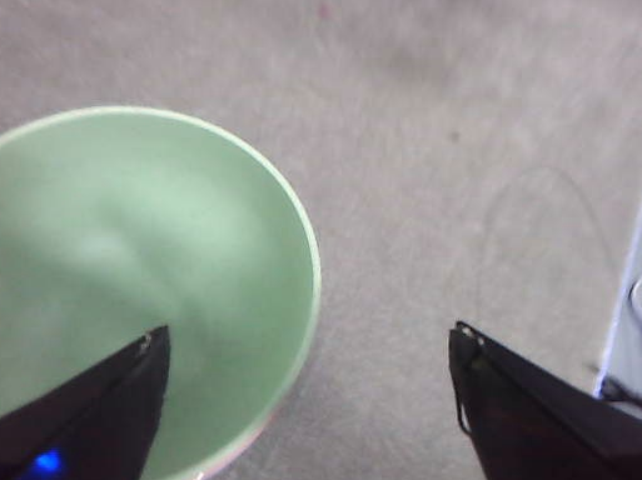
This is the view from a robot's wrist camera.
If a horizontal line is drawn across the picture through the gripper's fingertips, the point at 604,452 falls below it.
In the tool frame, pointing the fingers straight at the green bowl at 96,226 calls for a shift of 4 in to the left and 1 in down.
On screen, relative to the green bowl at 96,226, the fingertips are lower.
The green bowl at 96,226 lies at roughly 11 in from the camera.
